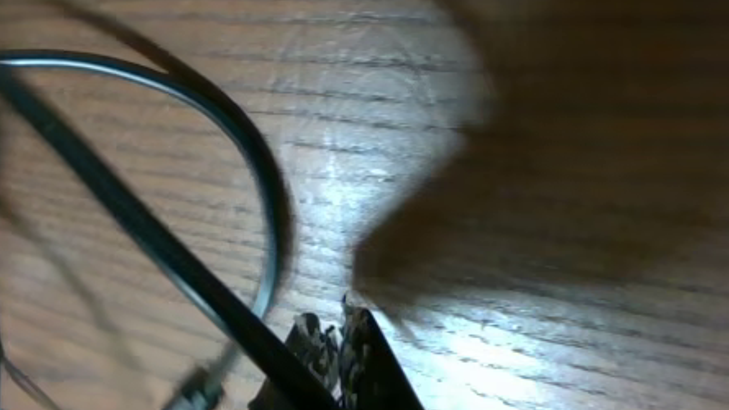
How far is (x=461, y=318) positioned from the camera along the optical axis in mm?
101

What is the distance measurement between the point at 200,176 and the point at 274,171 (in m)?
0.018

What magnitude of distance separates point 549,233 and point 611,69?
2.7cm

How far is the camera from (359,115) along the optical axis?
91mm

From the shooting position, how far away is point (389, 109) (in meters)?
0.089

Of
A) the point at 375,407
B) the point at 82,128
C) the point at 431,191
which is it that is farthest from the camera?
the point at 82,128

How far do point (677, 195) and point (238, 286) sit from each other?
84 millimetres

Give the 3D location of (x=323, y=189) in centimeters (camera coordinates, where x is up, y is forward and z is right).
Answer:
(0.3, 9.9, -0.8)

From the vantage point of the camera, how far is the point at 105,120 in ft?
0.360

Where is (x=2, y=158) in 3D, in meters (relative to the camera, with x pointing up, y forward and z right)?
(0.011, 0.123, -0.089)

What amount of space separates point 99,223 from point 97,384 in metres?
0.059

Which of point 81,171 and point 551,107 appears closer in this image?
point 551,107

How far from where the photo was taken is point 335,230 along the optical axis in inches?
4.03

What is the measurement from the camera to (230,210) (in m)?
0.109

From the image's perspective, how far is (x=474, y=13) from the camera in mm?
78

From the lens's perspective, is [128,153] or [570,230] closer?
[570,230]

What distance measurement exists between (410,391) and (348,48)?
53 mm

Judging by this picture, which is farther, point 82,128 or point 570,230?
point 82,128

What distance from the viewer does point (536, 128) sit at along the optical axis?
8.3 cm

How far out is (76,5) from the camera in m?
0.100

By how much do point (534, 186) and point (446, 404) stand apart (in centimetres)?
5.1

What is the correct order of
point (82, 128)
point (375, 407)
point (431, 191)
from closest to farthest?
point (375, 407) → point (431, 191) → point (82, 128)

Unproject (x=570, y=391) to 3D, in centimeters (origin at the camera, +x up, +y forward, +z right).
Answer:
(-3.3, 10.0, 3.7)
